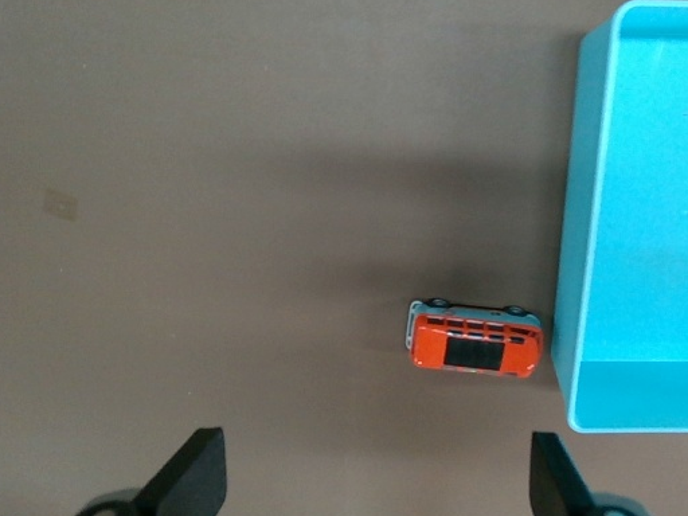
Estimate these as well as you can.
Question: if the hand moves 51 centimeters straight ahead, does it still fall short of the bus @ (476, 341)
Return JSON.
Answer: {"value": false}

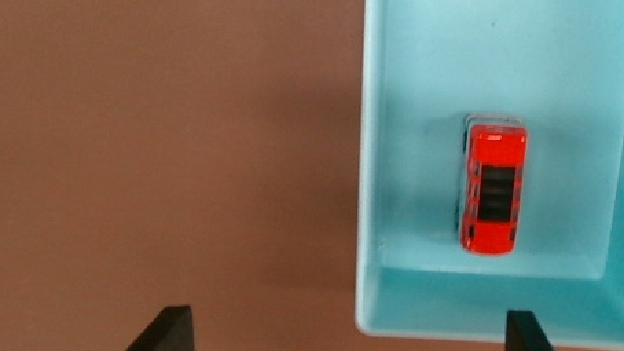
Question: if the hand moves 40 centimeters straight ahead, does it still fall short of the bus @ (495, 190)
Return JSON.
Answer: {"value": false}

